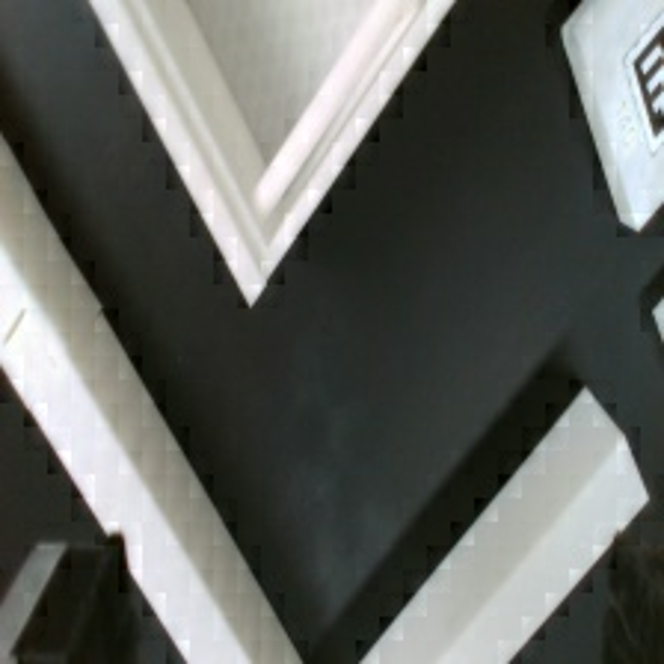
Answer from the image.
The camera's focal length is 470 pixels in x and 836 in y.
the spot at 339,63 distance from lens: 0.136m
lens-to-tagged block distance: 0.178m
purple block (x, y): not in view
